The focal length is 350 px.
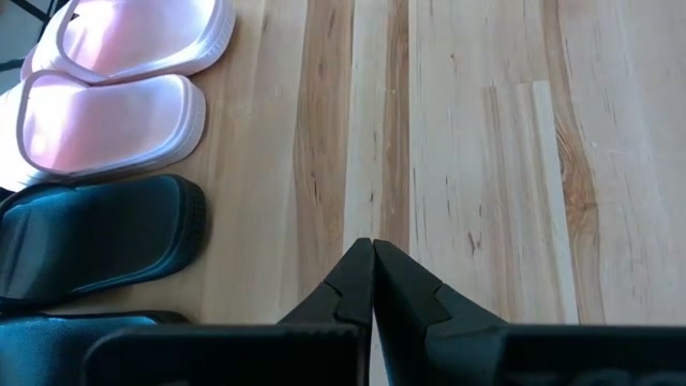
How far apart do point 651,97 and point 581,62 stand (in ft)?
0.139

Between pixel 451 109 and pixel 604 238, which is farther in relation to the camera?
pixel 451 109

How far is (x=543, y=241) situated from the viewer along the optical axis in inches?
7.68

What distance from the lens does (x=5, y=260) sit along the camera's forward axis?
30.4cm

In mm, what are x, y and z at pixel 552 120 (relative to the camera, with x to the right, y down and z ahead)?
(126, -46, 211)

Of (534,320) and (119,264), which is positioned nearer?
(534,320)

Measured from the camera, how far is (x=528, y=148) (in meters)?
0.211

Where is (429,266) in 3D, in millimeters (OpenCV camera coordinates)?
(51, 43, 212)

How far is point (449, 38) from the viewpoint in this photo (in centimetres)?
24.8

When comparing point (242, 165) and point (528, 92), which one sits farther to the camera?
point (242, 165)

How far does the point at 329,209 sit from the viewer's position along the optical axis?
0.795 ft

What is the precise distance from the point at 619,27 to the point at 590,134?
0.242 feet

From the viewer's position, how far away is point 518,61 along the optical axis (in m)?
0.227

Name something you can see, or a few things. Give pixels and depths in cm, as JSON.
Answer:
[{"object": "pink slides", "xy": [118, 97], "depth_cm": 31.4}]

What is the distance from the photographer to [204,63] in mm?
304

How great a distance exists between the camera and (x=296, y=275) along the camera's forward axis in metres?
0.237

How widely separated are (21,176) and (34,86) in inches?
3.41

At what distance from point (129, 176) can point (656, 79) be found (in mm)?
393
